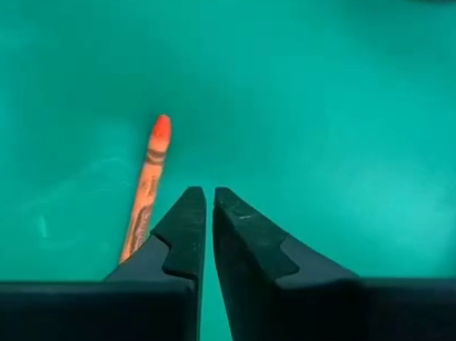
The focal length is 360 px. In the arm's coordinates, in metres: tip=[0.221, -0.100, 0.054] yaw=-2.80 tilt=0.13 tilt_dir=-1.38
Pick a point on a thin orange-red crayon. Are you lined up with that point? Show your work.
Thin orange-red crayon: at (147, 184)
Going straight down, the gripper lands at: (200, 156)
Gap right in the image ≈ -0.023 m
Gap up in the image ≈ -0.012 m
Image right, in the arm's axes = (cos(yaw), sin(yaw)) = (cos(-2.80), sin(-2.80)) = (-0.942, -0.335)
Image up, in the arm's axes = (-sin(yaw), cos(yaw)) = (0.335, -0.942)
Move = gap right * image right + gap up * image up = -0.023 * (-0.942, -0.335) + (-0.012) * (0.335, -0.942) = (0.018, 0.019) m
Target = tip + move = (0.221, -0.100) + (0.018, 0.019) = (0.239, -0.081) m
Length of the move = sqrt(0.018^2 + 0.019^2) = 0.026 m
Lined up (within 0.02 m)? 0.026 >= 0.02, so no
